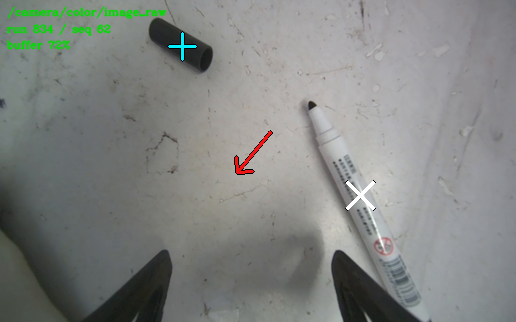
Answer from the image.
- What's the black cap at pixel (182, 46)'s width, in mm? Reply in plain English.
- The black cap at pixel (182, 46) has a width of 13mm.
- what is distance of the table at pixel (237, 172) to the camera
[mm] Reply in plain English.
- The table at pixel (237, 172) is at a depth of 108mm.
